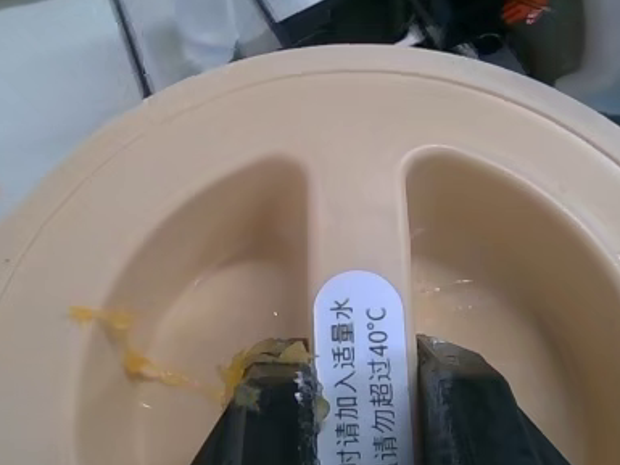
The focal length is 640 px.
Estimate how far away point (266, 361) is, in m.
0.093
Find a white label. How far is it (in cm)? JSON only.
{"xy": [359, 419], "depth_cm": 8.6}
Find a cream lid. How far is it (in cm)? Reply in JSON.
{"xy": [588, 322], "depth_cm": 10.9}
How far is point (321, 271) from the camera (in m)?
0.098
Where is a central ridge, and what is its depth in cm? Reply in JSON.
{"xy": [356, 227], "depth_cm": 10.2}
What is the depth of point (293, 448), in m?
0.071
